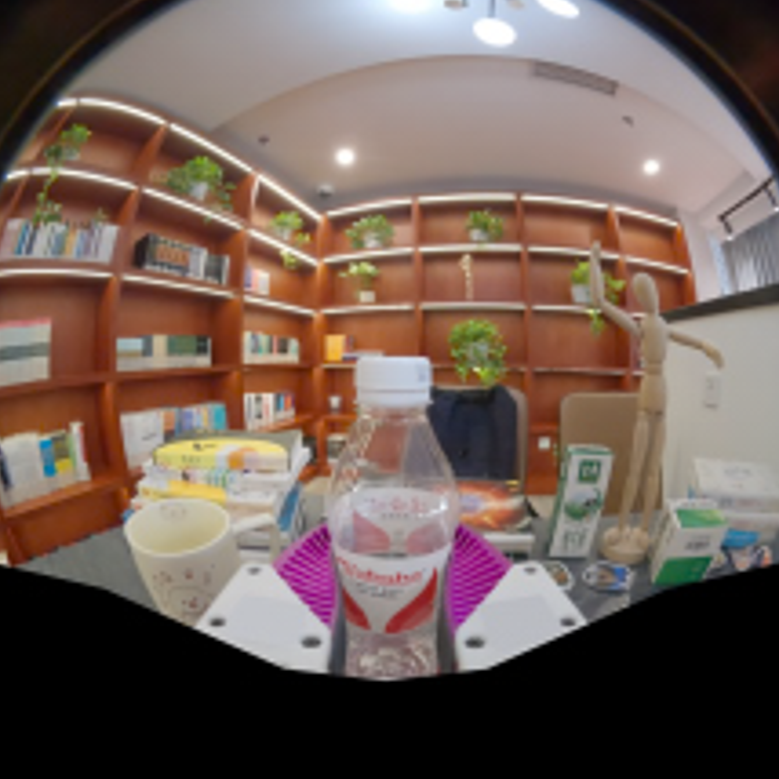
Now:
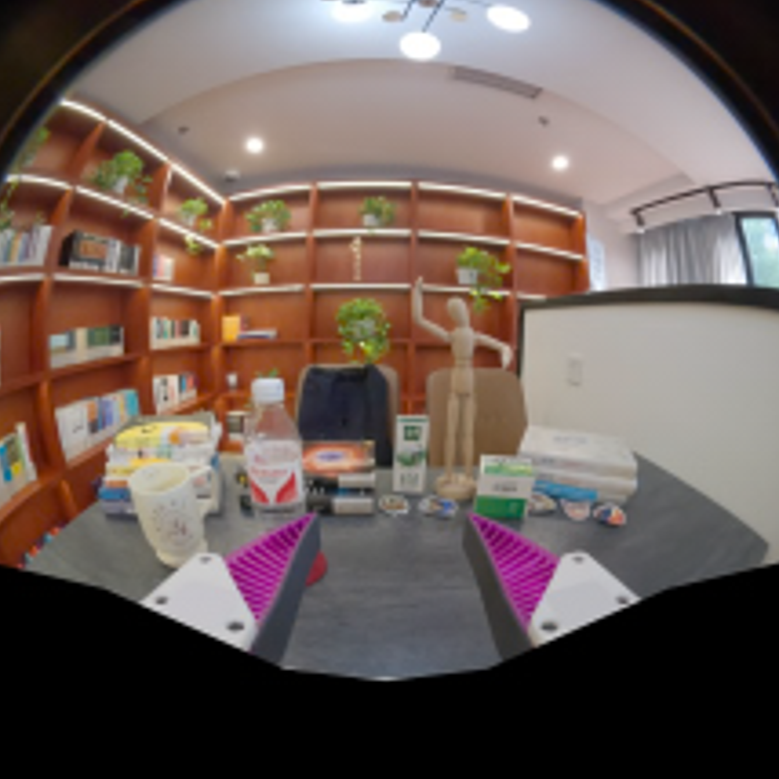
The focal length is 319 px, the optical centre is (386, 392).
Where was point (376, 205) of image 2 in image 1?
[482, 219]
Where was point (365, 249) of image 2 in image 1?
[475, 266]
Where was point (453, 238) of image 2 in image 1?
[563, 253]
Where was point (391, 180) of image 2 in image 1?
[493, 192]
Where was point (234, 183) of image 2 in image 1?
[330, 199]
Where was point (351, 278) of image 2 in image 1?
[462, 297]
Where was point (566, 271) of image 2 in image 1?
[673, 286]
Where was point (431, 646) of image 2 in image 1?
out of view
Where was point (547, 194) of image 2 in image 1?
[645, 204]
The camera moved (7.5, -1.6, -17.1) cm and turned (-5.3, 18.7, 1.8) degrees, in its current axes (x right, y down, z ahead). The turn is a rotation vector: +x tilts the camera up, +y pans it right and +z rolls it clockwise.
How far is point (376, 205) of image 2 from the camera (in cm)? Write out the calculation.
Match in image 1: (482, 219)
Lens distortion: too large to triangulate
Depth by eye ≈ 211.7 cm
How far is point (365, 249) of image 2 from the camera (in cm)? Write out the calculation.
Match in image 1: (475, 266)
Lens distortion: too large to triangulate
Depth by eye ≈ 234.3 cm
